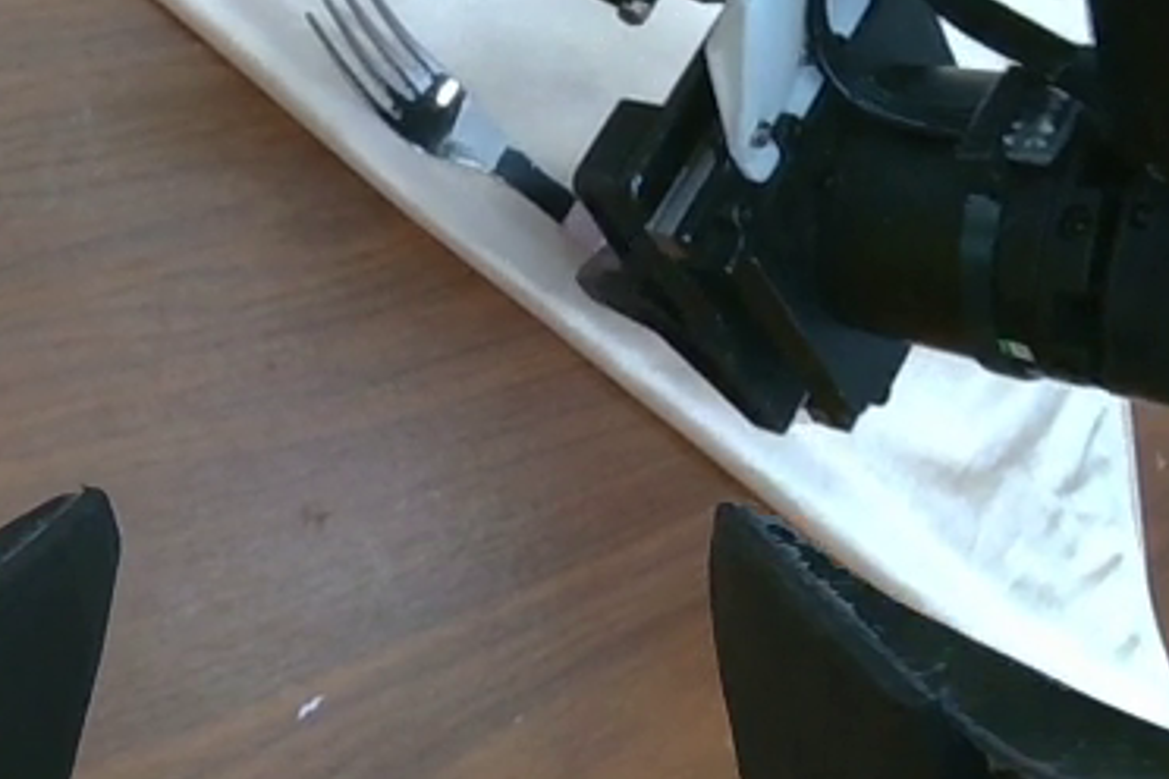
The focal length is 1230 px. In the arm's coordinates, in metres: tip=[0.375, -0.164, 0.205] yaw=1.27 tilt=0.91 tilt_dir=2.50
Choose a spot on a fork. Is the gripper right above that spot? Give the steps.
Fork: at (394, 70)
Spot straight below the gripper: (146, 414)
Error right in the picture ≈ 0.068 m
Error up in the picture ≈ 0.095 m
Picture right, in the arm's axes = (cos(yaw), sin(yaw)) = (cos(1.27), sin(1.27)) = (0.296, 0.955)
Picture up, in the arm's axes = (-sin(yaw), cos(yaw)) = (-0.955, 0.296)
Move = error right · picture right + error up · picture up = 0.068 · (0.296, 0.955) + 0.095 · (-0.955, 0.296) = (-0.071, 0.093) m
New position = tip + move = (0.375, -0.164) + (-0.071, 0.093) = (0.304, -0.071) m
Distance to move = √((-0.071)² + 0.093²) = 0.117 m
Lined up (within 0.02 m)? 0.117 ≥ 0.02, so no
